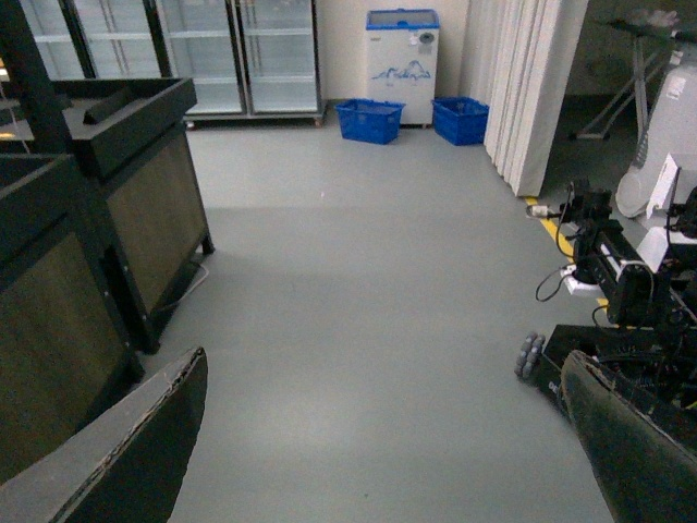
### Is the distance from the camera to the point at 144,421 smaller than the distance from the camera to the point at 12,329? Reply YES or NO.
YES.

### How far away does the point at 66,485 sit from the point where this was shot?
Approximately 6.1 cm.

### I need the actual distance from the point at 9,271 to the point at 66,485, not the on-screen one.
Approximately 102.1 cm.

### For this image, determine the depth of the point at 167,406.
Approximately 8.0 cm.

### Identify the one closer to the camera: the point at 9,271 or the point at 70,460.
The point at 70,460.

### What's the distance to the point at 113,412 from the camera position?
Approximately 7.6 cm.

